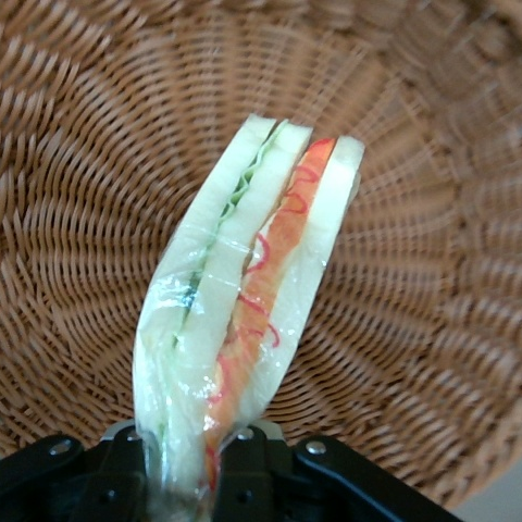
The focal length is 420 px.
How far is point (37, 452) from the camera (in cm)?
10.7
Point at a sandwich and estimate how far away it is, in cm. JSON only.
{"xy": [253, 294], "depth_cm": 13.3}
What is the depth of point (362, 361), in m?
0.218
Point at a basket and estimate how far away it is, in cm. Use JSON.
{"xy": [14, 273], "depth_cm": 22.0}
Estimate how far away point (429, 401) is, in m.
0.203
